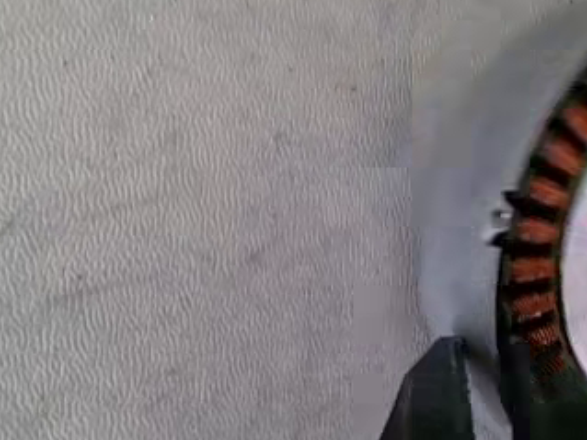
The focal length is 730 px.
<question>how far is the spot at (172, 398) from the spot at (304, 424) in real life
No need to be exact. Tell me briefly.</question>
<answer>2 cm</answer>
<question>Could you tell me how far apart the spot at (505, 308) and the spot at (218, 363) really are? No need to be exact. Tell me briefly.</question>
<answer>Just about 4 cm.</answer>
<question>Measure the spot at (245, 304) to the spot at (115, 41), straight line. No need to be exact. Answer in a sentence.</question>
<answer>I get 4 cm.</answer>
